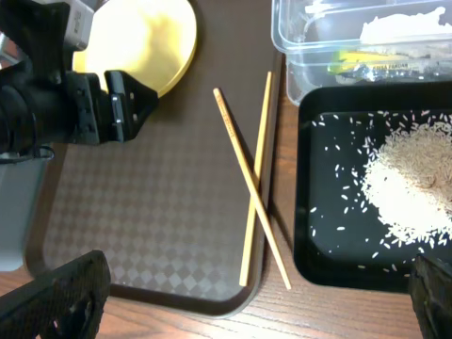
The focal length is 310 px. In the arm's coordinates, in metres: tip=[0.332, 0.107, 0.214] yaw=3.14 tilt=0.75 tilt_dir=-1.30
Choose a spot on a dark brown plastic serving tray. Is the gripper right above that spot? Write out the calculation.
Dark brown plastic serving tray: pixel (336, 263)
Where the gripper would land: (311, 266)
Gap right in the picture ~ 0.024 m
Gap up in the picture ~ 0.004 m
Picture right, in the arm's axes = (cos(yaw), sin(yaw)) = (cos(3.14), sin(3.14)) = (-1.000, 0.002)
Picture up, in the arm's axes = (-sin(yaw), cos(yaw)) = (-0.002, -1.000)
Move = gap right * picture right + gap up * picture up = 0.024 * (-1.000, 0.002) + 0.004 * (-0.002, -1.000) = (-0.024, -0.004) m
Target = tip + move = (0.332, 0.107) + (-0.024, -0.004) = (0.308, 0.103) m
Distance to move = sqrt((-0.024)**2 + (-0.004)**2) = 0.024 m
Lined up (within 0.02 m)? 0.024 >= 0.02, so no
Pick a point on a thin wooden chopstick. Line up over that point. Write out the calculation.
Thin wooden chopstick: pixel (249, 175)
Where the gripper would land: (311, 266)
Gap right in the picture ~ -0.061 m
Gap up in the picture ~ 0.094 m
Picture right, in the arm's axes = (cos(yaw), sin(yaw)) = (cos(3.14), sin(3.14)) = (-1.000, 0.002)
Picture up, in the arm's axes = (-sin(yaw), cos(yaw)) = (-0.002, -1.000)
Move = gap right * picture right + gap up * picture up = -0.061 * (-1.000, 0.002) + 0.094 * (-0.002, -1.000) = (0.061, -0.094) m
Target = tip + move = (0.332, 0.107) + (0.061, -0.094) = (0.393, 0.013) m
Distance to move = sqrt(0.061**2 + (-0.094)**2) = 0.112 m
Lined up to begin with (within 0.02 m)? 0.112 >= 0.02, so no
